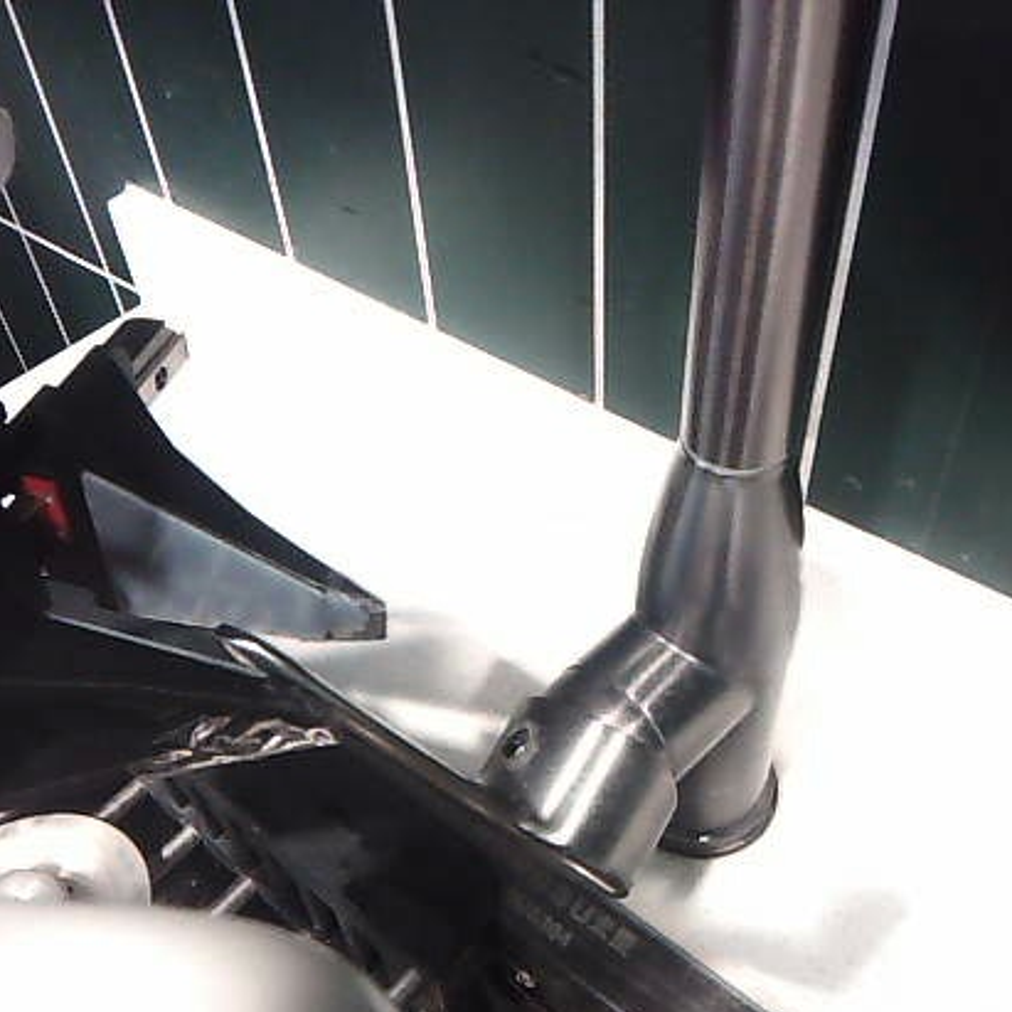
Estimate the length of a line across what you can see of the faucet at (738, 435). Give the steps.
True span ~ 15.8 cm
Opposite edges: (600, 886), (827, 147)
Apparent span = sqrt((827 - 600)**2 + (886 - 147)**2) = 773 px
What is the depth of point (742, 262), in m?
0.20
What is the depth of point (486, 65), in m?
0.31
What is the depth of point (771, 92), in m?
0.18
